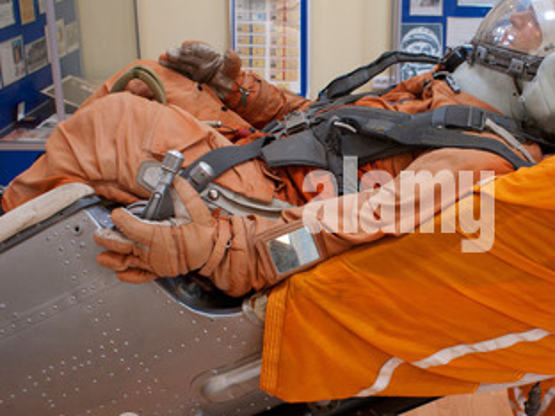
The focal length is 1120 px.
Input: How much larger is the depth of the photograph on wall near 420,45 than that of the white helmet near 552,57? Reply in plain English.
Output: The depth of the photograph on wall near 420,45 exceeds that of the white helmet near 552,57 by 1.11 m.
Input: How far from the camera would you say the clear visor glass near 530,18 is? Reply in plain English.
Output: The estimated depth of the clear visor glass near 530,18 from the camera is 2.17 m.
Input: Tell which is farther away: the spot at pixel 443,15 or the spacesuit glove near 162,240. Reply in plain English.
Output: Of the spot at pixel 443,15 and the spacesuit glove near 162,240, the camera is farther from the spot at pixel 443,15.
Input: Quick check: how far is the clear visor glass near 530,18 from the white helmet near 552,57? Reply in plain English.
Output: Straight-line distance, the clear visor glass near 530,18 to the white helmet near 552,57: 0.10 m.
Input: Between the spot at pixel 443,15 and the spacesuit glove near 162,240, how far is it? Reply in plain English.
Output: In the real scene, the spacesuit glove near 162,240 and the spot at pixel 443,15 are separated by 1.57 m, point to point.
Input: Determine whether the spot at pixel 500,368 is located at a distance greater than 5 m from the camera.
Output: No
